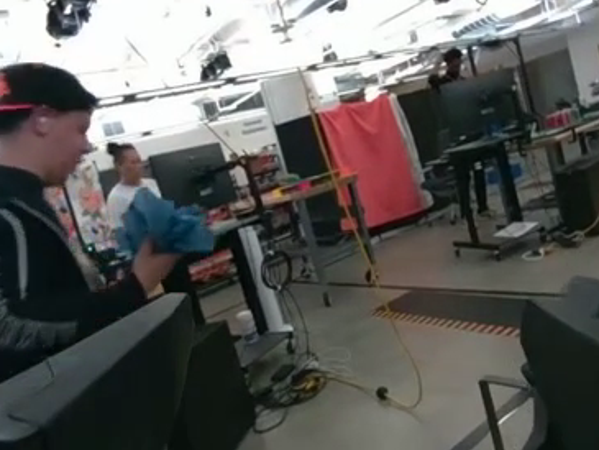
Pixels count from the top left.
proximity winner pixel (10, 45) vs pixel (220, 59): pixel (10, 45)
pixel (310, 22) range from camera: 5.33 m
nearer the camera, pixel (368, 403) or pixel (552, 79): pixel (368, 403)
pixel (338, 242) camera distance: 5.33 m
